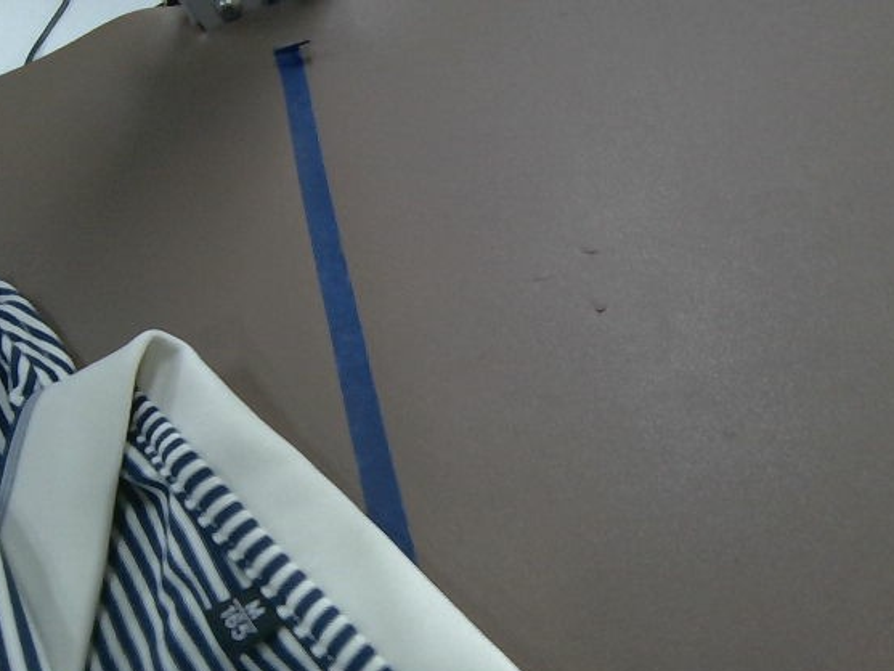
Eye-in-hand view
### Planning a pinch grasp on the size tag at (244, 618): how wide is it?
0.6 in

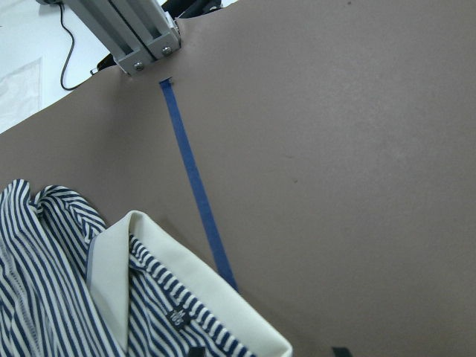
### Planning a pinch grasp on the small dark label at (179, 317): how wide is it?
0.6 in

